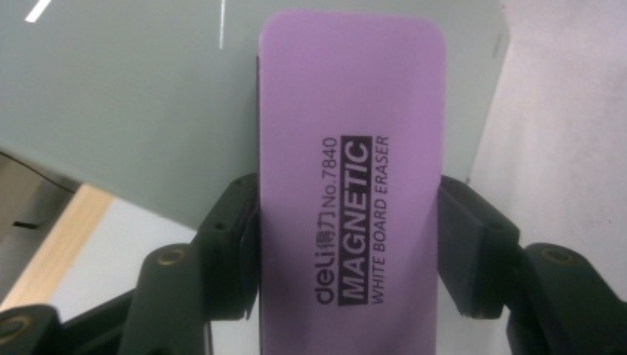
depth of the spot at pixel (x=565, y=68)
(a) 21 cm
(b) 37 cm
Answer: a
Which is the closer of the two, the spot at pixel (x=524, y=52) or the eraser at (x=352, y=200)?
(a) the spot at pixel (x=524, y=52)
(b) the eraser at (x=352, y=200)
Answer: b
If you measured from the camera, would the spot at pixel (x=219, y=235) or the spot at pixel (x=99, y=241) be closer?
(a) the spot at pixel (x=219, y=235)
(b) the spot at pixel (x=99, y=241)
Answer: a
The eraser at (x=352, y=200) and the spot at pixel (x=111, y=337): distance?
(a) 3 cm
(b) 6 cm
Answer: b
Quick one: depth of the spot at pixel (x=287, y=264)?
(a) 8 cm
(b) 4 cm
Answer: a
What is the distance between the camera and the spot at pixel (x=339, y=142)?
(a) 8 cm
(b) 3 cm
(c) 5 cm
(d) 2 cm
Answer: a
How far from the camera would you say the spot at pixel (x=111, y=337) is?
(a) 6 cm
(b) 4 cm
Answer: a
